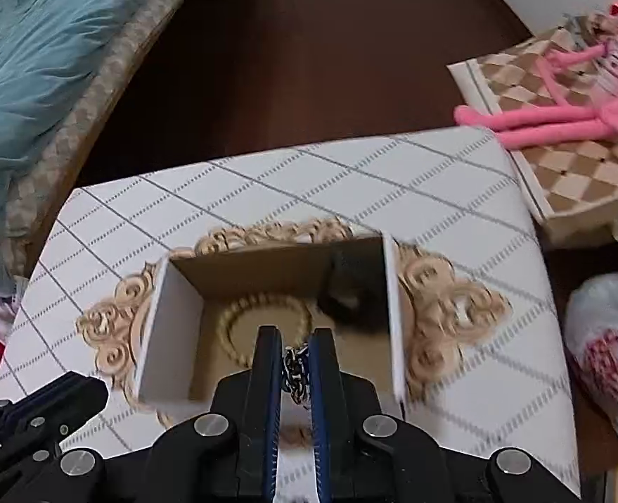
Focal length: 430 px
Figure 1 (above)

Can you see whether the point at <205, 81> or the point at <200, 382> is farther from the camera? It would be the point at <205, 81>.
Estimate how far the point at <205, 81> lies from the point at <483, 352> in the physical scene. Looks like 1.491 m.
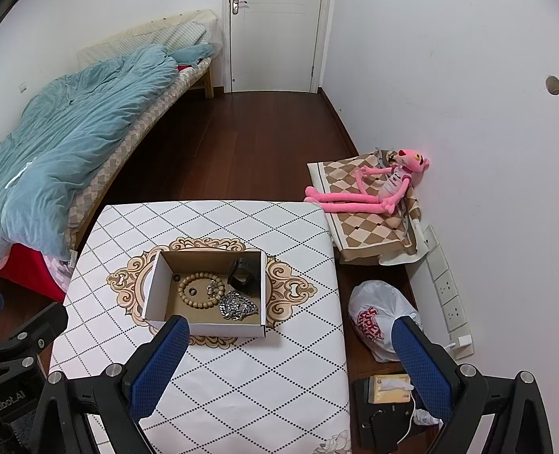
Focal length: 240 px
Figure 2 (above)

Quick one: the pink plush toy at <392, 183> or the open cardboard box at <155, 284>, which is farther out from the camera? It would be the pink plush toy.
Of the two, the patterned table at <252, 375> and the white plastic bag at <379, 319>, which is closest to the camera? That's the patterned table.
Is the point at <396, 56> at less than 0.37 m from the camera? no
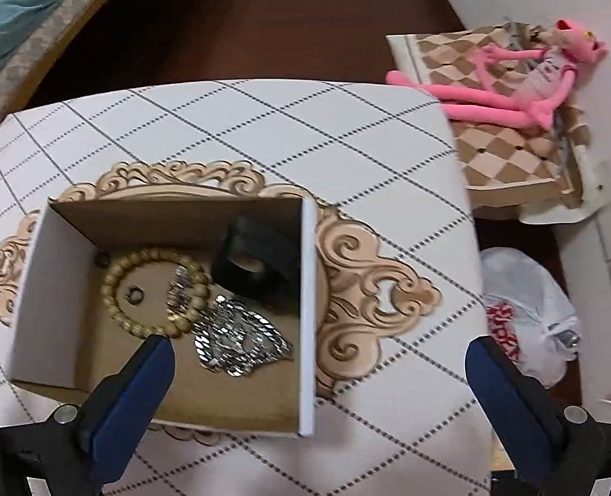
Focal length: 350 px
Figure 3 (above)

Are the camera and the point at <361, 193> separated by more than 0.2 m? yes
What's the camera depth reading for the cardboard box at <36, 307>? The depth is 0.174 m.
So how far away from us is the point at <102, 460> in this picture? 0.061 m, roughly.
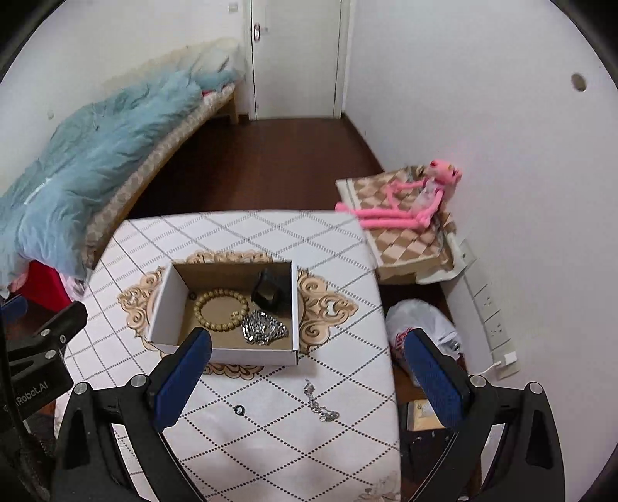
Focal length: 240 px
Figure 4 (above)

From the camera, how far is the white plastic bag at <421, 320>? 0.652 m, roughly.
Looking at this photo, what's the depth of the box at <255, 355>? Roughly 0.247 m from the viewpoint.
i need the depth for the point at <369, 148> I'd say 1.518 m.
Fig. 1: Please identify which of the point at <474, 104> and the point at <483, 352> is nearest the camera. The point at <483, 352> is closer to the camera.
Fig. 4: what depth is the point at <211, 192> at Close to 1.258 m.
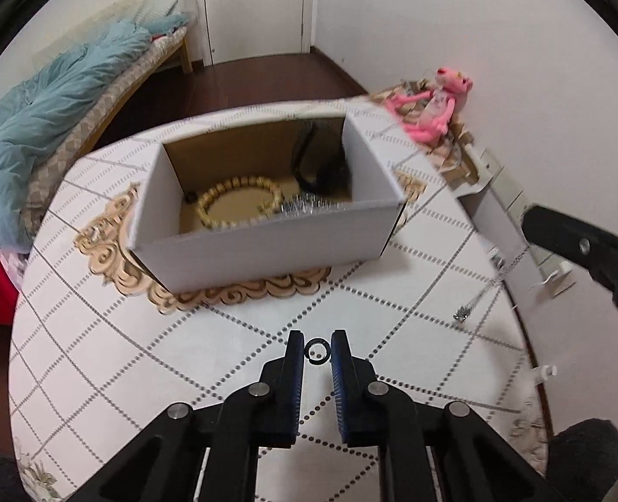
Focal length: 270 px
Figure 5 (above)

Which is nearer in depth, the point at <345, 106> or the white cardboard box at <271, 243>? The white cardboard box at <271, 243>.
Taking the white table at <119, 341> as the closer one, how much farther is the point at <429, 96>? About 0.499 m.
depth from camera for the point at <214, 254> Roughly 0.164 m from the viewpoint.
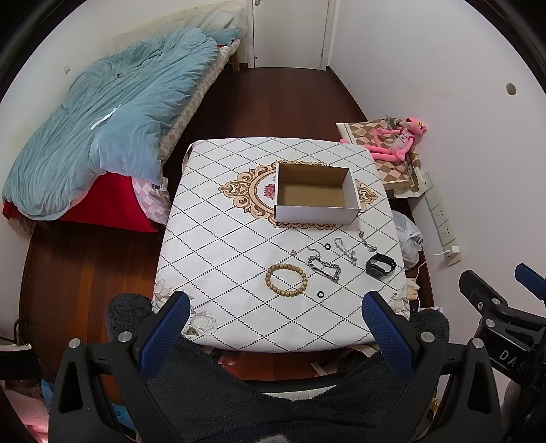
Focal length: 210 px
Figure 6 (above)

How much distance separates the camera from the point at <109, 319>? Approximately 0.292 m.
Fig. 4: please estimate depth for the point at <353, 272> That's 0.384 m.
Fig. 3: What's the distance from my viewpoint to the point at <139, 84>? 0.973 m from the camera.
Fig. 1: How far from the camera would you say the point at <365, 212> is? It's 0.407 m away.
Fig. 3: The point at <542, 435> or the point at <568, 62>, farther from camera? My answer is the point at <568, 62>.
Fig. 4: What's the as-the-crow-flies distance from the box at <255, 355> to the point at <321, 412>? It's about 0.110 m.
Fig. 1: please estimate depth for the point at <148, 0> I'd say 1.013 m.
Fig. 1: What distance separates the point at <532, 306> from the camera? Roughly 0.313 m.
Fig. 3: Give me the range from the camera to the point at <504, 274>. It's 0.581 m away.
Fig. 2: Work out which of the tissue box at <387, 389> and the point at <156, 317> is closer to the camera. Should be the point at <156, 317>.
